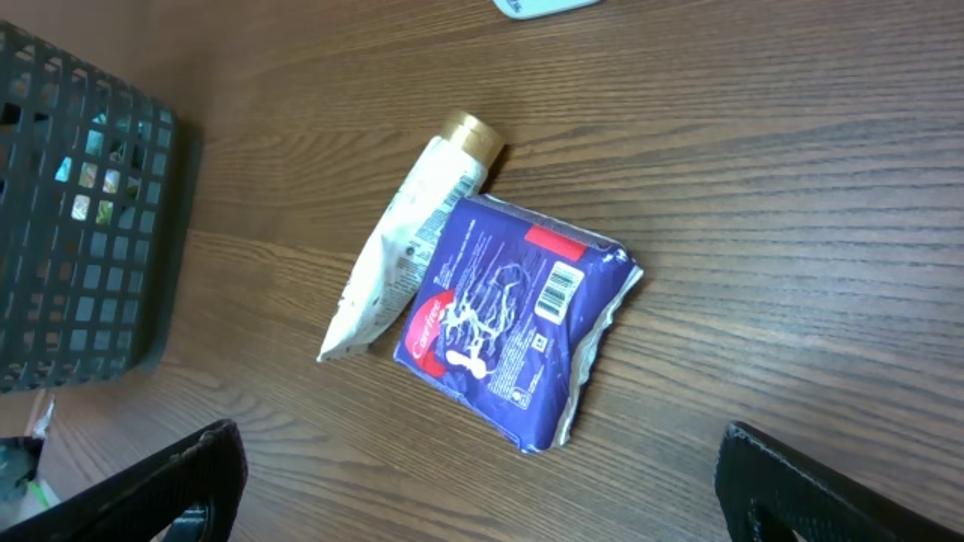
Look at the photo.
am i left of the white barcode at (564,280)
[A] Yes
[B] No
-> A
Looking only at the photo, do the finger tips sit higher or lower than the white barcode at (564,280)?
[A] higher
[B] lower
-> B
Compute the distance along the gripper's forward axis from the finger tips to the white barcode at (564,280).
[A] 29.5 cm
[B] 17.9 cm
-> B
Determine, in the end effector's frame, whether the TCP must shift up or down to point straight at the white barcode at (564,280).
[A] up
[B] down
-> B
